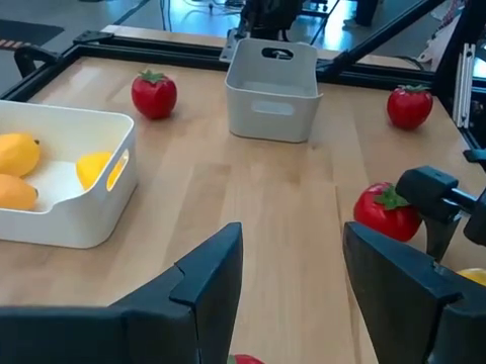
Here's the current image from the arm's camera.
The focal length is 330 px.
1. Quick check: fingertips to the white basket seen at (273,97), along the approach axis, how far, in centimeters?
approx. 36.3 cm
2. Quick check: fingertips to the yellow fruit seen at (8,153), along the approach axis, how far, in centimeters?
approx. 25.5 cm
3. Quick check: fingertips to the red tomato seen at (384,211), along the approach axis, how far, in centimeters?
approx. 19.9 cm
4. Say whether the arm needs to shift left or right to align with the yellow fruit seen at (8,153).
left
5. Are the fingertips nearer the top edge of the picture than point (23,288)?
yes
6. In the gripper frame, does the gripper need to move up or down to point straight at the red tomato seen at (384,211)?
down
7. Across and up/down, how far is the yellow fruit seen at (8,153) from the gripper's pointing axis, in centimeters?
29.4 cm to the left, 3.5 cm down
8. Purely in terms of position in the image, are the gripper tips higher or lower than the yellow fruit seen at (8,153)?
lower
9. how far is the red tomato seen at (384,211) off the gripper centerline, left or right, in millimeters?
110 mm to the right
